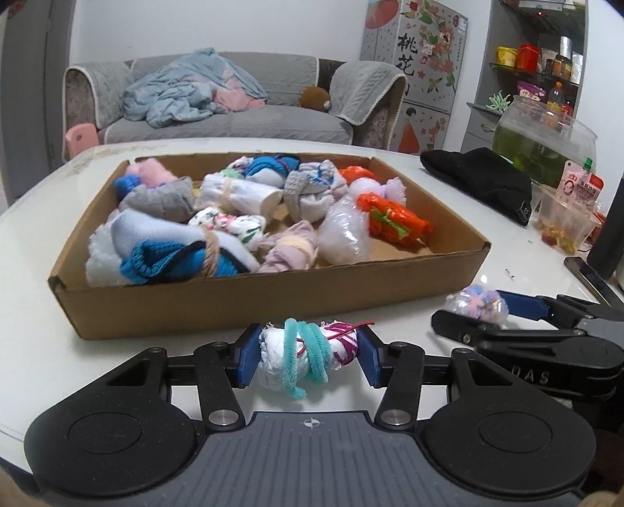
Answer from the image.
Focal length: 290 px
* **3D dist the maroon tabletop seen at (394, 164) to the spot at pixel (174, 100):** No maroon tabletop visible.
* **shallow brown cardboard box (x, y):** (273, 300)
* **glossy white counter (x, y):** (448, 195)
